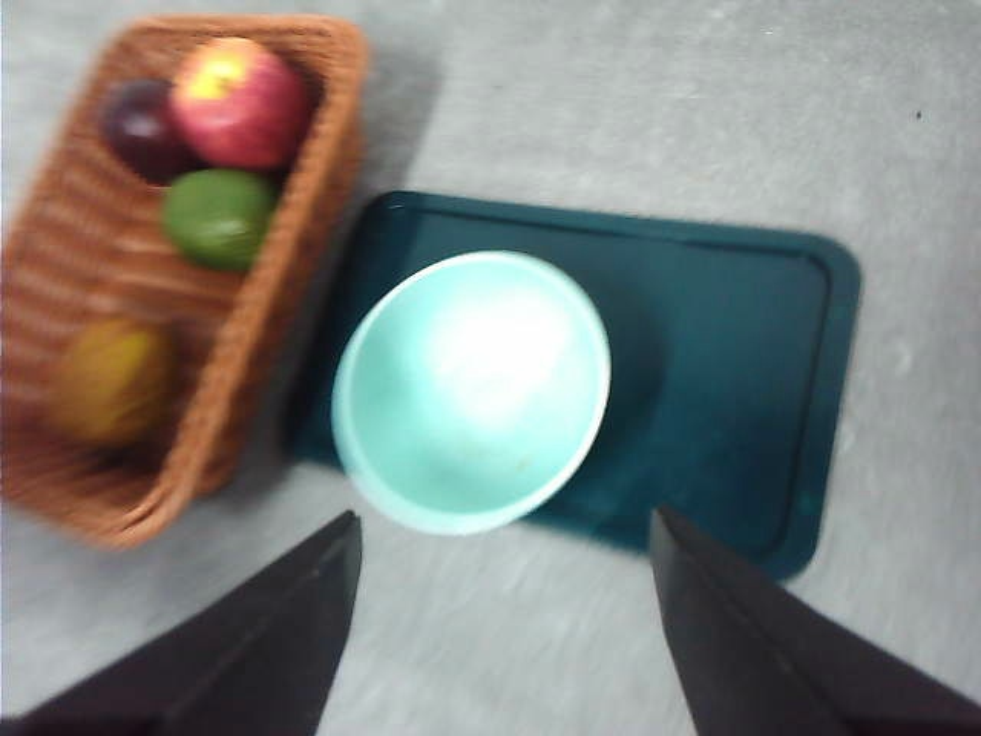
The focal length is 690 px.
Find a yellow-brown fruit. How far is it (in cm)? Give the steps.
Position in the image: (108, 379)
Opposite edges: (100, 447), (124, 317)
Apparent size = √((124 − 100)² + (447 − 317)²) = 132 px
True size ≈ 6.9 cm
Depth = focal length × true size ÷ apparent size = 690 × 6.9 ÷ 132 = 36.1 cm
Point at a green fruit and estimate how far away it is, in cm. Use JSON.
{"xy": [219, 220], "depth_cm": 36.6}
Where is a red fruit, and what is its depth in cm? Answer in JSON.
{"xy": [238, 103], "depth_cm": 37.0}
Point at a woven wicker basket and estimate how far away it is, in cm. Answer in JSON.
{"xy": [293, 261], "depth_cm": 36.5}
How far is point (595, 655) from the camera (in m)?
0.301
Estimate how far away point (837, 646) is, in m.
0.077
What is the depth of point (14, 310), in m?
0.401
